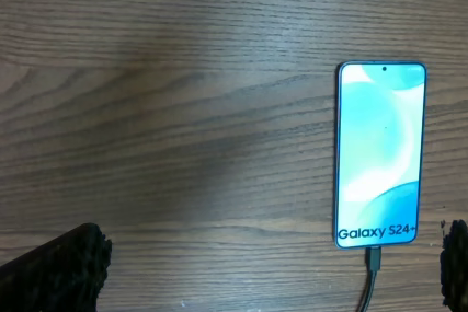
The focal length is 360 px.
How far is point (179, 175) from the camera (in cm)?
27.8
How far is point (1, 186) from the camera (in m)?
0.257
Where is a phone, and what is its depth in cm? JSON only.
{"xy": [381, 87], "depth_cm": 28.7}
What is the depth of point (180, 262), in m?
0.288
